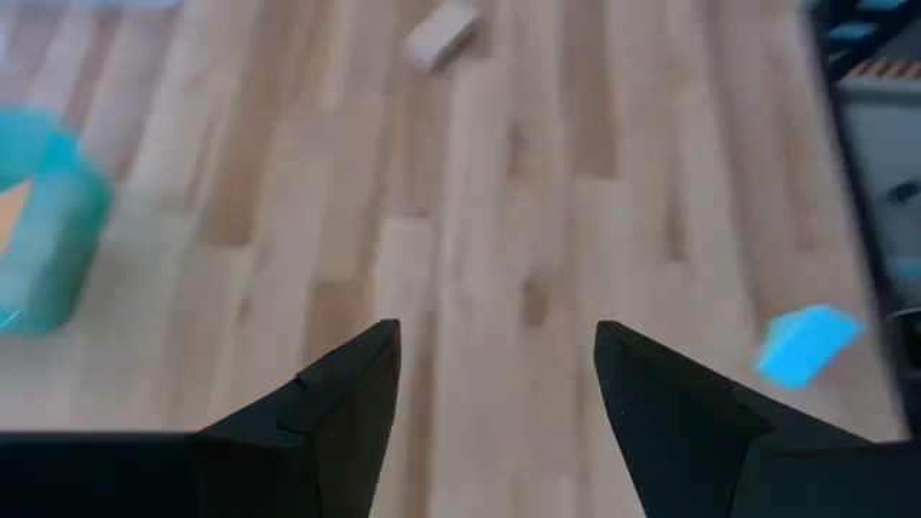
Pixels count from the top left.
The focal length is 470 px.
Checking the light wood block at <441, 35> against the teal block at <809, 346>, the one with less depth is the teal block.
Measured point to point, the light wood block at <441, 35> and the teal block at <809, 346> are 34.2 cm apart.
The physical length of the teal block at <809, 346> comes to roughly 6.3 cm.
